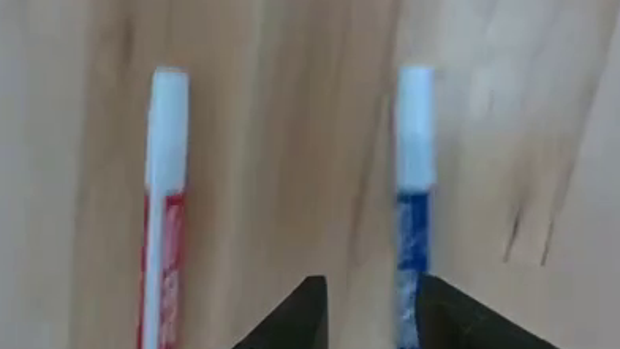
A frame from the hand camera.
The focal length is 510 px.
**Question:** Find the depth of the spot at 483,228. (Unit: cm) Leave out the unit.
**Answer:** 14.0

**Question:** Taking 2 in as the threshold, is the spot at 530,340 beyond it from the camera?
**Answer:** Yes.

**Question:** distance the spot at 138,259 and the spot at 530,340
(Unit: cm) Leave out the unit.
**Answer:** 11.0

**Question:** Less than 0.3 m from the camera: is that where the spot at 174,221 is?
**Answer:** Yes.

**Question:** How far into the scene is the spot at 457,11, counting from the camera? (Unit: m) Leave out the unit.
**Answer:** 0.131

